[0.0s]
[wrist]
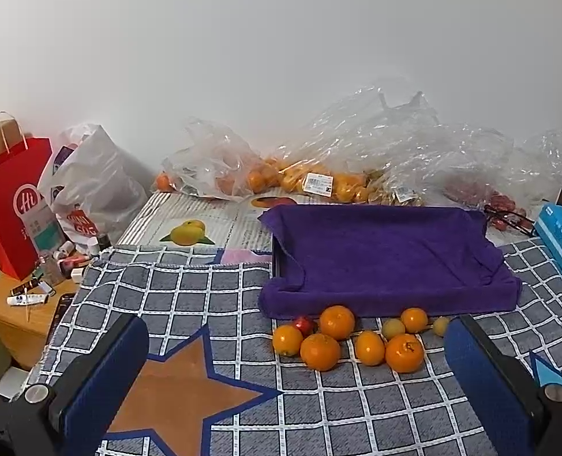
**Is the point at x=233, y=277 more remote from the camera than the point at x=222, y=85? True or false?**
False.

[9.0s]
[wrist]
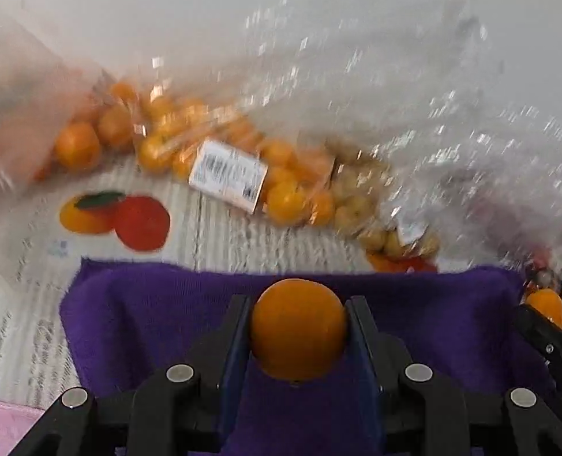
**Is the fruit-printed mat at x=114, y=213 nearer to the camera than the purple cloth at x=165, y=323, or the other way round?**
Closer: the purple cloth

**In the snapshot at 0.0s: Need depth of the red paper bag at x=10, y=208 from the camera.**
The camera is 645 millimeters from the red paper bag at x=10, y=208.

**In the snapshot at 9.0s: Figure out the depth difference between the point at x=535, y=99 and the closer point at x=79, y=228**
117 millimeters farther.

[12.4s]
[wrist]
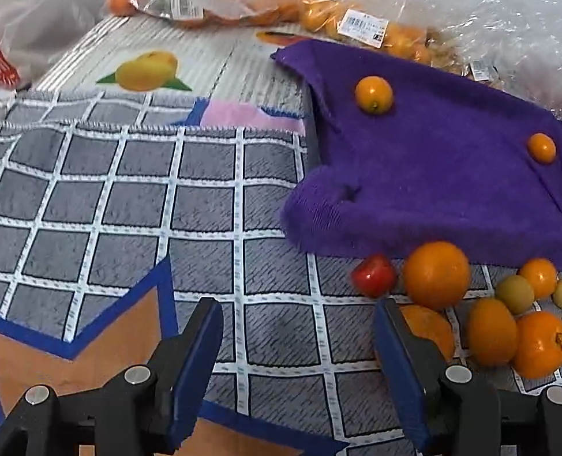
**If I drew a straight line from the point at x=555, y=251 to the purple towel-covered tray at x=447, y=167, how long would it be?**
Estimated: 115 millimeters.

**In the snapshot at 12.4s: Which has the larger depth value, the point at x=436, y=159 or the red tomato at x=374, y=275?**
The point at x=436, y=159 lies farther out.

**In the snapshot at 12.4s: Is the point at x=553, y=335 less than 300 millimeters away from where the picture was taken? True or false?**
True.

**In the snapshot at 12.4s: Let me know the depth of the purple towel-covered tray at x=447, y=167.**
Roughly 272 millimeters from the viewpoint.

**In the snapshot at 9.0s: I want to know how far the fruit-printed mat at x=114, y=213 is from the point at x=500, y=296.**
About 331 millimeters apart.

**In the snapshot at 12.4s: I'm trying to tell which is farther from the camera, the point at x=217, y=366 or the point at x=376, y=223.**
the point at x=376, y=223

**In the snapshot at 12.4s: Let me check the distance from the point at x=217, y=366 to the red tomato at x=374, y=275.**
~93 millimeters

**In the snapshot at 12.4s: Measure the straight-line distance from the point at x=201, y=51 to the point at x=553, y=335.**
They're about 381 millimeters apart.

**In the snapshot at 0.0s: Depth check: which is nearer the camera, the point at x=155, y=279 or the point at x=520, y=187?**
The point at x=155, y=279 is closer to the camera.

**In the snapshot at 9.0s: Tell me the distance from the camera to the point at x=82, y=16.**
I'd estimate 237 millimeters.

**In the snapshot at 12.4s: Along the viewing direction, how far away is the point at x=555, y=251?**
Maybe 211 millimeters.

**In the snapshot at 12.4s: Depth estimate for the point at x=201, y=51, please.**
Estimated at 322 millimeters.

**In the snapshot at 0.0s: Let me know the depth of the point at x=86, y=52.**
The depth is 647 millimeters.

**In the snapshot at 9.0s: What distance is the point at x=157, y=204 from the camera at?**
About 260 millimeters from the camera.

